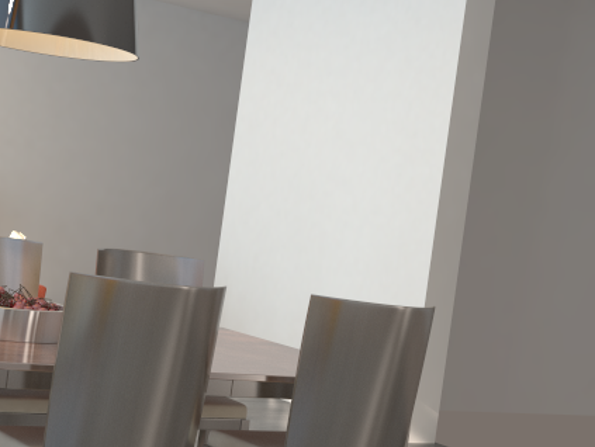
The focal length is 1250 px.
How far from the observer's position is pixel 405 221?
732cm

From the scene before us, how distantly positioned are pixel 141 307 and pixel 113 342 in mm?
114

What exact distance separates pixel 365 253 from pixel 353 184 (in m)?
0.46

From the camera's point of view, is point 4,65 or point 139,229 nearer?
point 4,65

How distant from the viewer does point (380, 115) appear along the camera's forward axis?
7611 millimetres

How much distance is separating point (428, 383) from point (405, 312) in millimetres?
3630

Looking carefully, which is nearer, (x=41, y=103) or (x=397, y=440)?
(x=397, y=440)

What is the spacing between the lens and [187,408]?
332cm

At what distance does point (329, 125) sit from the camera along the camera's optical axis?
8020 mm

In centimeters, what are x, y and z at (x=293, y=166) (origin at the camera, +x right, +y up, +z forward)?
(-3, 38, 830)

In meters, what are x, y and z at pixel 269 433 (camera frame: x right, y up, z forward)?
(-0.09, -0.68, 4.02)

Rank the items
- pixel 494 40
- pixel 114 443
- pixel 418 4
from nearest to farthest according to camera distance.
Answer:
pixel 114 443, pixel 418 4, pixel 494 40

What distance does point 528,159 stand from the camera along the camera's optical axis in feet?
29.4

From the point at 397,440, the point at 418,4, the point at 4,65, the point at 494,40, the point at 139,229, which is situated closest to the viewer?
the point at 397,440

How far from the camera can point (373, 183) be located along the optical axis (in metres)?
7.60

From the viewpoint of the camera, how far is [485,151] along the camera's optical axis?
28.6ft

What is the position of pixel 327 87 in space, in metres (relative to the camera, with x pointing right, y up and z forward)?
(0.19, 0.88, 8.08)

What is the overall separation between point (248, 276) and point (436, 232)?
1883 mm

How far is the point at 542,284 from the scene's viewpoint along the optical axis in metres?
9.14

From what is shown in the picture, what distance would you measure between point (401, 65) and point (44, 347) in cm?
437

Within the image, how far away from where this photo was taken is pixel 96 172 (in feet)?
39.9

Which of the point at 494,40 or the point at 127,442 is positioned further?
the point at 494,40

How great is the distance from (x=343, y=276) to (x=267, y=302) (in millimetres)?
824
